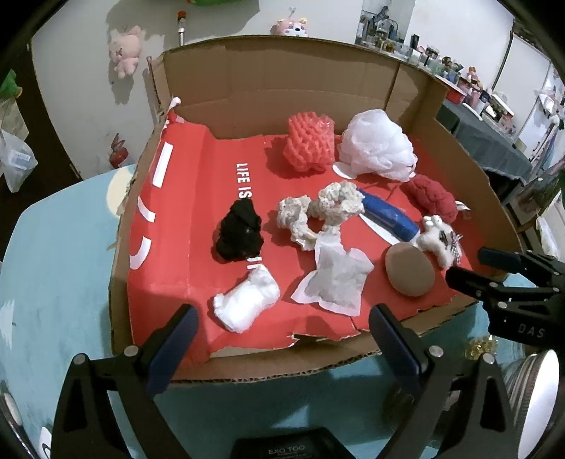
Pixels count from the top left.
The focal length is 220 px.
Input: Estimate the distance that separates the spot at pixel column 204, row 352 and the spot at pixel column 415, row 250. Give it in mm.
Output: 198 millimeters.
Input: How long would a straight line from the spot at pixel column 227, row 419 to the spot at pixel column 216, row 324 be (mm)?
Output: 73 millimeters.
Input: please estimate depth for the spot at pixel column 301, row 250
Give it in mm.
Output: 178 millimeters.
